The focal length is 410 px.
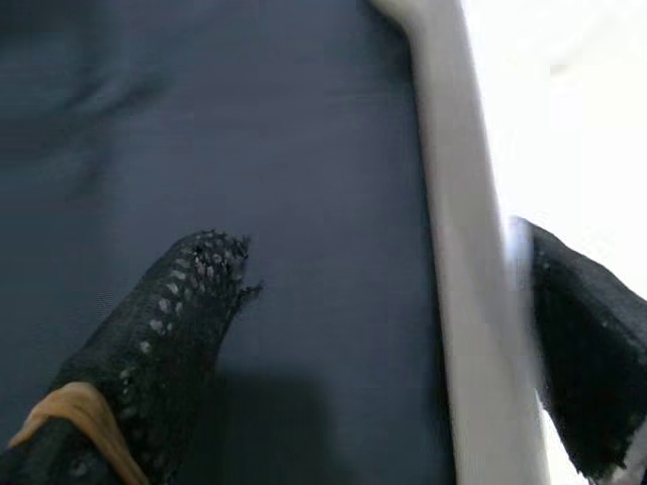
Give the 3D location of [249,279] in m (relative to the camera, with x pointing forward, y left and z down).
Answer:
(0.109, 0.020, 0.010)

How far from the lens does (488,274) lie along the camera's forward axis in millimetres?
79

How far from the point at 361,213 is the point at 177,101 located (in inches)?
2.54

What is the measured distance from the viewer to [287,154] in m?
0.120

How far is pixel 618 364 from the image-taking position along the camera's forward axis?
66 millimetres

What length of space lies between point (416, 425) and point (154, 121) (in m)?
0.110

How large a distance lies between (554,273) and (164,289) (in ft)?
0.233

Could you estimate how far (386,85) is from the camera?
0.125m

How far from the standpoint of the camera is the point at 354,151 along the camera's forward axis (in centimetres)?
12.0

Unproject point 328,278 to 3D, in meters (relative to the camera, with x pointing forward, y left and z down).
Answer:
(0.111, -0.001, 0.010)

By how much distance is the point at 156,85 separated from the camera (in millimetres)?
123

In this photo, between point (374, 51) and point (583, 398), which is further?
point (374, 51)

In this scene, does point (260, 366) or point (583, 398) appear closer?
point (583, 398)

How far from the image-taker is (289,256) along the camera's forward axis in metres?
0.112

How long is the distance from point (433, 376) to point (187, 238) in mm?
67

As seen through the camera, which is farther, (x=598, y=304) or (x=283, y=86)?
(x=283, y=86)

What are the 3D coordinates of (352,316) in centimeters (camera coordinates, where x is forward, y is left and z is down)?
(10.7, -0.7, 2.0)

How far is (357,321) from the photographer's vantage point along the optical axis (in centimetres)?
10.7

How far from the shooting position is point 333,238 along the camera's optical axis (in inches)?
4.47
